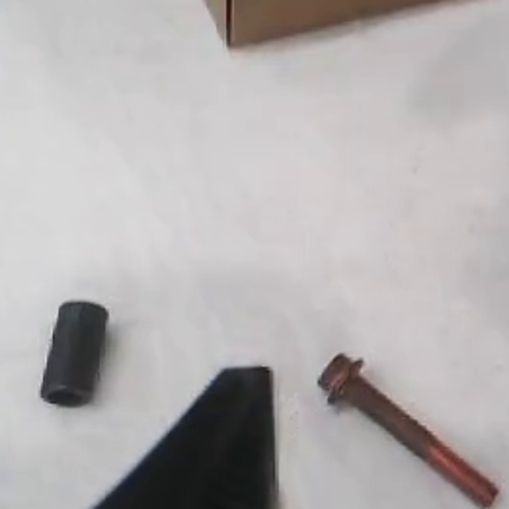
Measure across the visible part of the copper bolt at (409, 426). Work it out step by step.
Actual span ≈ 7.2 cm
Edge pixels: (326, 368), (495, 486)
Apparent span = sqrt((495 - 326)^2 + (486 - 368)^2) = 206 px
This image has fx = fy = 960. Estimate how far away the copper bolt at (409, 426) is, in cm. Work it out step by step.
Distance = focal length * actual span / apparent span = 960 * 7.2 / 206 = 33.6 cm
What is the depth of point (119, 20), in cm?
44.9
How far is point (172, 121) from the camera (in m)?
0.419
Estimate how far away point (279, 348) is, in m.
0.362
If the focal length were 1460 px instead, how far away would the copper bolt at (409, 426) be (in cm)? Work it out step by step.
Distance = focal length * actual span / apparent span = 1460 * 7.2 / 206 = 51.0 cm
